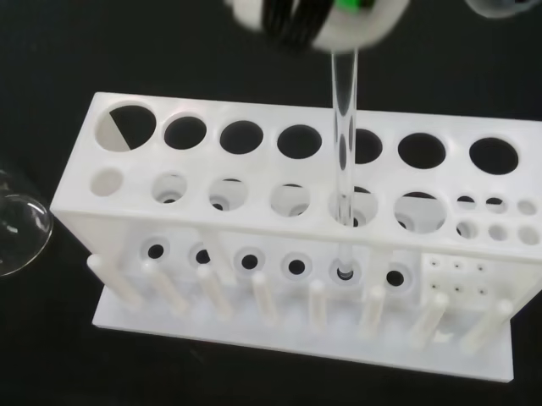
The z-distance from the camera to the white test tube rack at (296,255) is 309 mm.
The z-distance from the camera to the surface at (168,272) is 310 mm.
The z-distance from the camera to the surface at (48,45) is 416 mm.
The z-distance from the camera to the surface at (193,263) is 313 mm.
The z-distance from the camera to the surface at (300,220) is 225 mm.
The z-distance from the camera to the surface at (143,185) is 241 mm.
